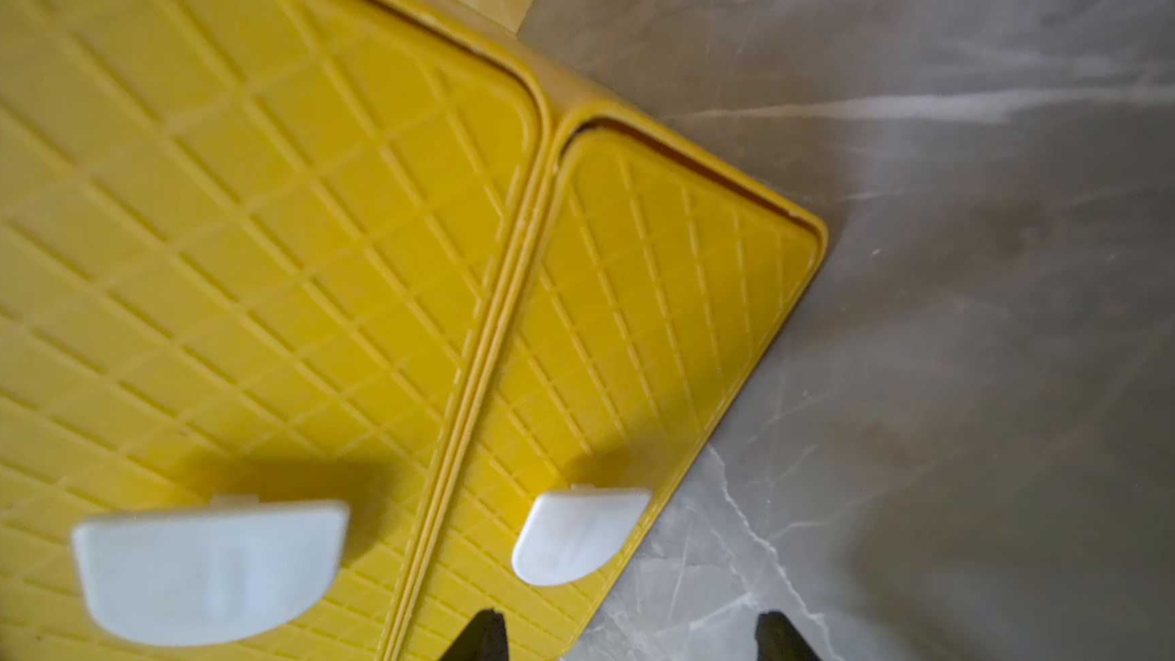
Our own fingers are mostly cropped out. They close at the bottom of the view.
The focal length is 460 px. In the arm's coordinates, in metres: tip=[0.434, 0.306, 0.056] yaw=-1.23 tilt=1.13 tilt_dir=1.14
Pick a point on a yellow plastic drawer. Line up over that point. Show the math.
Yellow plastic drawer: pixel (672, 270)
Spot straight below the gripper: (773, 605)
Error right in the picture: about 0.016 m (measured in the arm's xy plane; from this camera angle, the point appears left of the landing spot)
Error up in the picture: about 0.070 m
Picture right, in the arm's axes = (cos(yaw), sin(yaw)) = (cos(-1.23), sin(-1.23)) = (0.334, -0.942)
Picture up, in the arm's axes = (-sin(yaw), cos(yaw)) = (0.942, 0.334)
Move = error right * picture right + error up * picture up = 0.016 * (0.334, -0.942) + 0.070 * (0.942, 0.334) = (0.071, 0.008) m
New position = tip + move = (0.434, 0.306) + (0.071, 0.008) = (0.505, 0.314) m
Length of the move = sqrt(0.071^2 + 0.008^2) = 0.071 m
Lined up already (within 0.02 m)? 0.071 >= 0.02, so no
